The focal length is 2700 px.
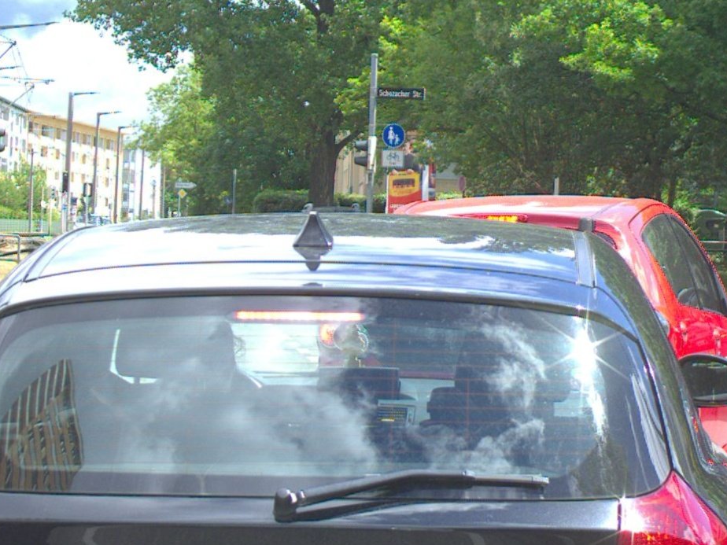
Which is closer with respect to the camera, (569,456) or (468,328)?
(468,328)

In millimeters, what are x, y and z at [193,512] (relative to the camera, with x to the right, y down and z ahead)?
(-264, 369, 4181)

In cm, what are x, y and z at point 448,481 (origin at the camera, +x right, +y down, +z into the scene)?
(14, 35, 450)

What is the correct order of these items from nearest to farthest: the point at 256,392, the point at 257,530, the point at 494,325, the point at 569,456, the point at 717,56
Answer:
the point at 257,530
the point at 494,325
the point at 569,456
the point at 256,392
the point at 717,56

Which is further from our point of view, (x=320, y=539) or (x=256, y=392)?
(x=256, y=392)

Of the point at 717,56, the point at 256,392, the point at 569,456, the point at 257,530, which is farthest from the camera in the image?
the point at 717,56

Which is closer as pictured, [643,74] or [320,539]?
[320,539]

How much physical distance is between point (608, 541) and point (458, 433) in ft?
2.17

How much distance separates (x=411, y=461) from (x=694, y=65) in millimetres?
39363

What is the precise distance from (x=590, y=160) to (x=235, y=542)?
47.2 meters

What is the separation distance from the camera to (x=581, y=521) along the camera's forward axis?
4.26m

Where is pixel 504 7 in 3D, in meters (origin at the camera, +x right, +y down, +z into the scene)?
(2.57, -4.78, 48.96)

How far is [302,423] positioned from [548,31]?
134ft

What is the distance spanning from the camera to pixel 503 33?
48297 millimetres

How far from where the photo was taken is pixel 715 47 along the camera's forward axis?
43.5 meters

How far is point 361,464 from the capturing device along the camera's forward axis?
4799 millimetres

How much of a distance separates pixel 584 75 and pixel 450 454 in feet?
148

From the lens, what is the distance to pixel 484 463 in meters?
4.76

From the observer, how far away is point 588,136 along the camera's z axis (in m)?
51.0

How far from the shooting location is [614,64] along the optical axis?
43.7m

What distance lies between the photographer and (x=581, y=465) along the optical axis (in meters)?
4.78

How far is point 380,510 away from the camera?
4.17 metres

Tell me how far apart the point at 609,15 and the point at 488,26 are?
7483mm
